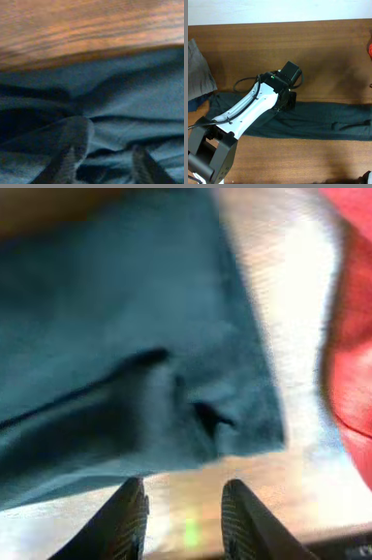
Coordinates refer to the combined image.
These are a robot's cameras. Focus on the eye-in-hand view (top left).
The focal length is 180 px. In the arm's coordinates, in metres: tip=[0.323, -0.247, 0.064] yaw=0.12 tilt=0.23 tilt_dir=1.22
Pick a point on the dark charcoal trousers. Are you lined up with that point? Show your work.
Dark charcoal trousers: pixel (176, 90)
Spot straight below the gripper: (97, 114)
Error right in the image ≈ 0.069 m
Error up in the image ≈ 0.018 m
Image right, in the arm's axes = (cos(yaw), sin(yaw)) = (cos(0.12), sin(0.12)) = (0.993, 0.120)
Image up, in the arm's axes = (-sin(yaw), cos(yaw)) = (-0.120, 0.993)
Move = error right × image right + error up × image up = 0.069 × (0.993, 0.120) + 0.018 × (-0.120, 0.993) = (0.066, 0.026) m
Goal = tip + move = (0.323, -0.247) + (0.066, 0.026) = (0.389, -0.221) m
Length of the move = √(0.066² + 0.026²) = 0.071 m
Lined up (within 0.02 m)? 0.071 ≥ 0.02, so no
